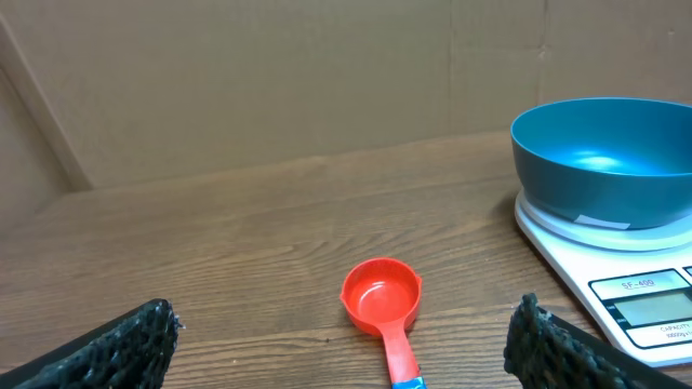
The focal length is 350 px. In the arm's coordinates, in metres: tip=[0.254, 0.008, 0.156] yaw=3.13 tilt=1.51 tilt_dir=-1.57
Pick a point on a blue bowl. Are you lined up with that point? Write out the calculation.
Blue bowl: at (601, 147)
Spot straight below the gripper: below the picture
Offset right in the picture ≈ 0.260 m
Offset up in the picture ≈ 0.284 m
Picture right, in the arm's axes = (cos(yaw), sin(yaw)) = (cos(3.13), sin(3.13)) = (-1.000, 0.012)
Picture up, in the arm's axes = (-sin(yaw), cos(yaw)) = (-0.012, -1.000)
Move = offset right × picture right + offset up × picture up = 0.260 × (-1.000, 0.012) + 0.284 × (-0.012, -1.000) = (-0.263, -0.281) m
Goal = tip + move = (0.254, 0.008) + (-0.263, -0.281) = (-0.009, -0.273) m
Distance to move = √((-0.263)² + (-0.281)²) = 0.385 m
Lined up (within 0.02 m)? 0.385 ≥ 0.02, so no
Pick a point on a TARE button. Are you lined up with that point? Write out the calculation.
TARE button: at (656, 281)
Spot straight below the gripper: below the picture
Offset right in the picture ≈ 0.215 m
Offset up in the picture ≈ 0.129 m
Picture right, in the arm's axes = (cos(yaw), sin(yaw)) = (cos(3.13), sin(3.13)) = (-1.000, 0.012)
Picture up, in the arm's axes = (-sin(yaw), cos(yaw)) = (-0.012, -1.000)
Move = offset right × picture right + offset up × picture up = 0.215 × (-1.000, 0.012) + 0.129 × (-0.012, -1.000) = (-0.217, -0.126) m
Goal = tip + move = (0.254, 0.008) + (-0.217, -0.126) = (0.037, -0.118) m
Distance to move = √((-0.217)² + (-0.126)²) = 0.251 m
Lined up (within 0.02 m)? 0.251 ≥ 0.02, so no
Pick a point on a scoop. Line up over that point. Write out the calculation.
Scoop: at (383, 284)
Spot straight below the gripper: below the picture
Offset right in the picture ≈ 0.011 m
Offset up in the picture ≈ 0.165 m
Picture right, in the arm's axes = (cos(yaw), sin(yaw)) = (cos(3.13), sin(3.13)) = (-1.000, 0.012)
Picture up, in the arm's axes = (-sin(yaw), cos(yaw)) = (-0.012, -1.000)
Move = offset right × picture right + offset up × picture up = 0.011 × (-1.000, 0.012) + 0.165 × (-0.012, -1.000) = (-0.013, -0.165) m
Goal = tip + move = (0.254, 0.008) + (-0.013, -0.165) = (0.241, -0.157) m
Distance to move = √((-0.013)² + (-0.165)²) = 0.166 m
Lined up before the move (within 0.02 m)? 0.166 ≥ 0.02, so no
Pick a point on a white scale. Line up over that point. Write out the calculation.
White scale: at (623, 268)
Spot straight below the gripper: below the picture
Offset right in the picture ≈ 0.199 m
Offset up in the picture ≈ 0.144 m
Picture right, in the arm's axes = (cos(yaw), sin(yaw)) = (cos(3.13), sin(3.13)) = (-1.000, 0.012)
Picture up, in the arm's axes = (-sin(yaw), cos(yaw)) = (-0.012, -1.000)
Move = offset right × picture right + offset up × picture up = 0.199 × (-1.000, 0.012) + 0.144 × (-0.012, -1.000) = (-0.201, -0.142) m
Goal = tip + move = (0.254, 0.008) + (-0.201, -0.142) = (0.053, -0.134) m
Distance to move = √((-0.201)² + (-0.142)²) = 0.246 m
Lined up before the move (within 0.02 m)? 0.246 ≥ 0.02, so no
